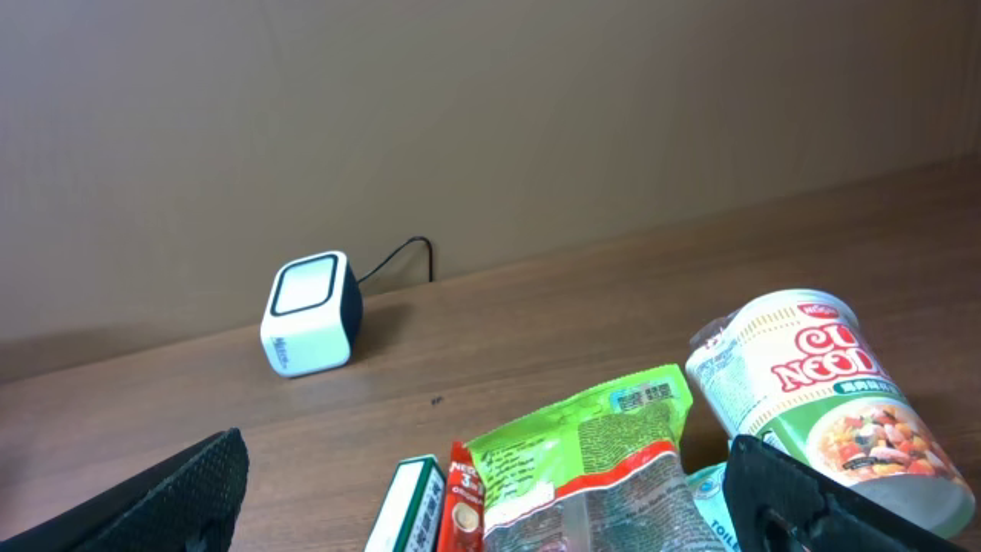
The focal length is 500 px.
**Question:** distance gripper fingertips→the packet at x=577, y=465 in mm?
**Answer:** 193 mm

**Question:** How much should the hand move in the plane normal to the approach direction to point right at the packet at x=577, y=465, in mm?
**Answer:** Right 49 mm, down 134 mm

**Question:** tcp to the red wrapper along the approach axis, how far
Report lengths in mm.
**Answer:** 127 mm

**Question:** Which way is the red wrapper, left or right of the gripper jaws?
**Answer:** Left

